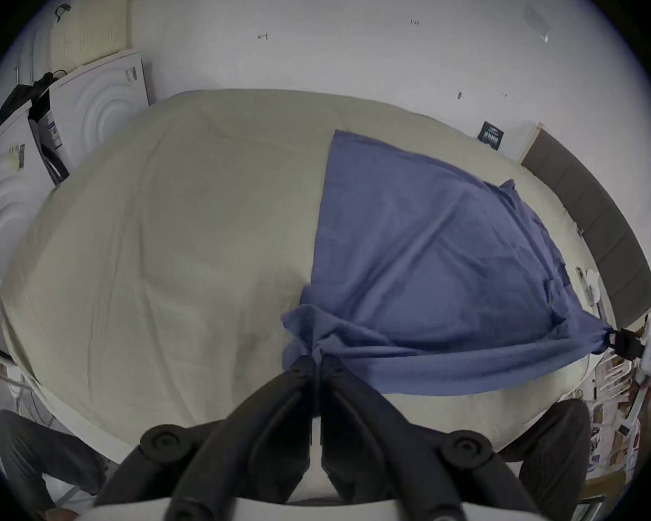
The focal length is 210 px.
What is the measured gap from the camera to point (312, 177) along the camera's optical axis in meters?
0.301

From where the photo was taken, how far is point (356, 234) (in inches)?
9.63

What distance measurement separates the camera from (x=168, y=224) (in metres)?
0.217

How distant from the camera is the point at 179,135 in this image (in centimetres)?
36.1

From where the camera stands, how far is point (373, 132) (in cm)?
46.5

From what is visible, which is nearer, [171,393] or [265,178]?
[171,393]

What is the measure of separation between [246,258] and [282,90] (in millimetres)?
939

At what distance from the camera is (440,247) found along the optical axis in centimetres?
25.8

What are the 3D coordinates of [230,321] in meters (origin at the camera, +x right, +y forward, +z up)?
(-0.084, 0.171, -0.053)

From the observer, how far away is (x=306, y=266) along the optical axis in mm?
214

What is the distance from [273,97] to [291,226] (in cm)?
67.3

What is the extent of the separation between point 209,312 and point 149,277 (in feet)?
0.290

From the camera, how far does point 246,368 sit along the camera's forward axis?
0.504 feet

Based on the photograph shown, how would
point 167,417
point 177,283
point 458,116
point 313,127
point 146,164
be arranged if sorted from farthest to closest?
point 458,116 > point 313,127 > point 146,164 > point 177,283 > point 167,417

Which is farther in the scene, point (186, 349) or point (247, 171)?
point (247, 171)

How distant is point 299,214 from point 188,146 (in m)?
0.304

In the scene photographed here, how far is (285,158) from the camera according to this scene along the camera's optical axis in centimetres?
32.4

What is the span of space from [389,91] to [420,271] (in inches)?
39.80

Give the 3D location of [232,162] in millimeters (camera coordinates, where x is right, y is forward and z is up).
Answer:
(-148, 302, 159)

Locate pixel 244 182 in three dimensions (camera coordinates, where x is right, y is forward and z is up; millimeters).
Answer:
(-113, 275, 111)

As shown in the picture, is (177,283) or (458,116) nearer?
(177,283)

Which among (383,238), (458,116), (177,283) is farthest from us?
(458,116)

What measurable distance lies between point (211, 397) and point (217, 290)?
0.321 ft
